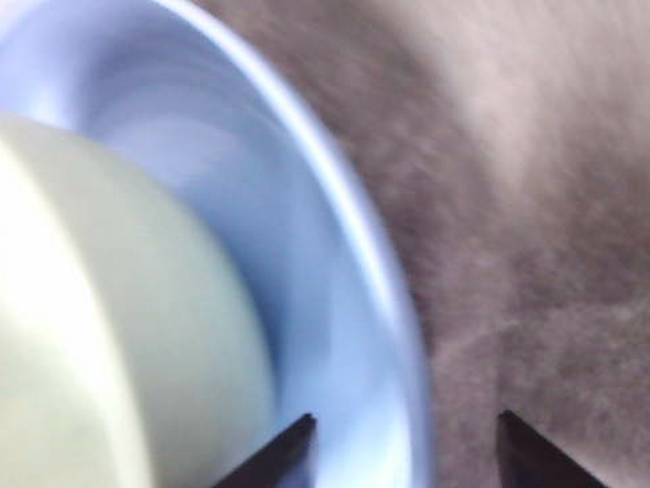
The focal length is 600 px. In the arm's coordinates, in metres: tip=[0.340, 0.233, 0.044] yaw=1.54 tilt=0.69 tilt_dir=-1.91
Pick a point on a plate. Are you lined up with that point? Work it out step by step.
Plate: pixel (108, 58)
Going straight down, the gripper lands at: (409, 433)
Offset right in the picture ≈ -0.095 m
Offset up in the picture ≈ 0.080 m
Picture right, in the arm's axes = (cos(yaw), sin(yaw)) = (cos(1.54), sin(1.54)) = (0.031, 1.000)
Picture up, in the arm's axes = (-sin(yaw), cos(yaw)) = (-1.000, 0.031)
Move = offset right * picture right + offset up * picture up = -0.095 * (0.031, 1.000) + 0.080 * (-1.000, 0.031) = (-0.083, -0.093) m
Goal = tip + move = (0.340, 0.233) + (-0.083, -0.093) = (0.257, 0.140) m
Distance to move = sqrt((-0.083)^2 + (-0.093)^2) = 0.125 m
Lined up (within 0.02 m)? 0.125 >= 0.02, so no
